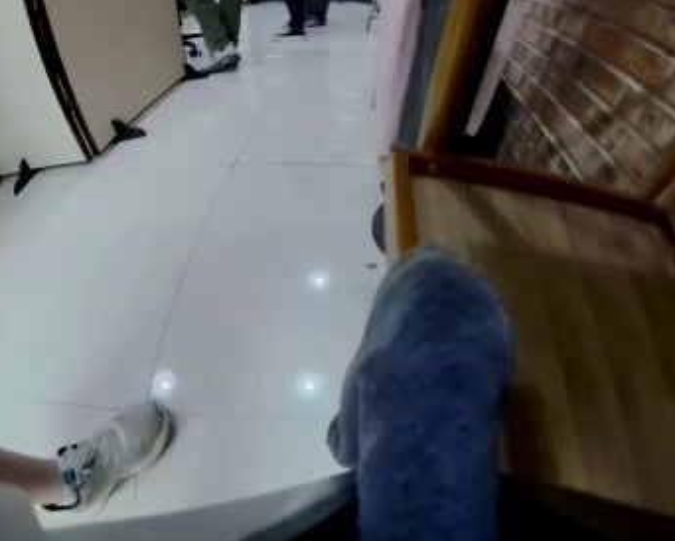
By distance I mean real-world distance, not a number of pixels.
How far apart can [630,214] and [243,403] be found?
0.652 m

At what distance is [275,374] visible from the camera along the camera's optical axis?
22.84 inches

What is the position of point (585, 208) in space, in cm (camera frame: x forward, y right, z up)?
(19.6, 20.0, 6.3)

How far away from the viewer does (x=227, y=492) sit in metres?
0.447

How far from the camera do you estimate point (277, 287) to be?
71.4 cm

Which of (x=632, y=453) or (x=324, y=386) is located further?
(x=324, y=386)

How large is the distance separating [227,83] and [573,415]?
2.001 meters

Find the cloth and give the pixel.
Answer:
(429, 411)

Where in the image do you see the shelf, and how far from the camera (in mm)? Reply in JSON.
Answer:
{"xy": [602, 332], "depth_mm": 130}

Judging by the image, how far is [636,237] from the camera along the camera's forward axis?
179mm

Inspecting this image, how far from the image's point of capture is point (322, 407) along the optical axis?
0.531 metres

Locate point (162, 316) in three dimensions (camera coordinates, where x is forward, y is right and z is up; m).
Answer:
(0.686, -0.411, -0.093)

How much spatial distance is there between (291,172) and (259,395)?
2.319 feet

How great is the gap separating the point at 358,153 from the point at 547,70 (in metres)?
0.669

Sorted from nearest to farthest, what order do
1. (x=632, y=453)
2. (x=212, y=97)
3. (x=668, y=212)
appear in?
(x=632, y=453) < (x=668, y=212) < (x=212, y=97)

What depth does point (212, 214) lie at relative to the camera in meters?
0.894

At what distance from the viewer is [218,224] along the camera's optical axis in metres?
0.864

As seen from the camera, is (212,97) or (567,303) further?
(212,97)

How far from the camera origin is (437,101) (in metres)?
0.182
